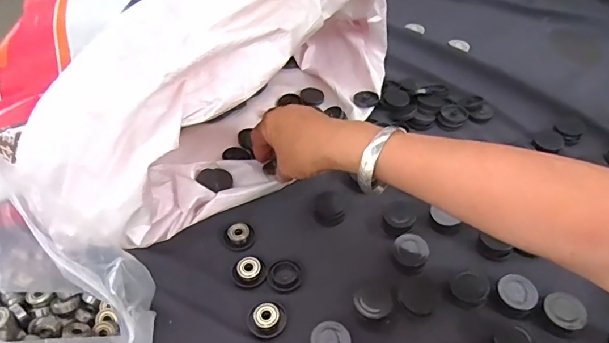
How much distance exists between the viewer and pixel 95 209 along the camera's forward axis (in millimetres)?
311

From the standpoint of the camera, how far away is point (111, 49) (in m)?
0.36

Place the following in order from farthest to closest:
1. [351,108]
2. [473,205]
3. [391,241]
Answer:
1. [351,108]
2. [391,241]
3. [473,205]

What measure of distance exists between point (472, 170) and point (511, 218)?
4.0 cm

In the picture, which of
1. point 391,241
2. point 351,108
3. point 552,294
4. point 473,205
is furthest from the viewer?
point 351,108

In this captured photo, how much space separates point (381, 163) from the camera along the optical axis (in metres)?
0.34

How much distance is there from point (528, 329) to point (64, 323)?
39.2cm

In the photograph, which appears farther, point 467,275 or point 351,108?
point 351,108

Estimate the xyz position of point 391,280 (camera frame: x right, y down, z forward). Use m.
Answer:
(0.080, 0.101, 0.406)

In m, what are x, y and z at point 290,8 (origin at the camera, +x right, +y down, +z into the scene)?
(-0.013, -0.157, 0.426)

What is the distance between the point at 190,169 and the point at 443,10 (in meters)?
0.59

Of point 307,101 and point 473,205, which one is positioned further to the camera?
point 307,101

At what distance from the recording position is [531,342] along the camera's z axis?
36.6cm

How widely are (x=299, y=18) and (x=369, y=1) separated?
0.419ft

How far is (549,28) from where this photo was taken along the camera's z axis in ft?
2.40

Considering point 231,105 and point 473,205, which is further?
point 231,105

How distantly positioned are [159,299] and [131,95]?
0.612 ft

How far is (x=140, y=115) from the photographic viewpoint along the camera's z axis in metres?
0.35

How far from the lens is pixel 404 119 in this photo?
1.883 ft

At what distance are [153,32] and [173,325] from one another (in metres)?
0.25

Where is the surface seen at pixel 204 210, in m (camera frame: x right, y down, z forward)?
(-0.097, 0.038, 0.427)

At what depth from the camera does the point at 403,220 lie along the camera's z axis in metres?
0.45

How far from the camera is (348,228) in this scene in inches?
17.86
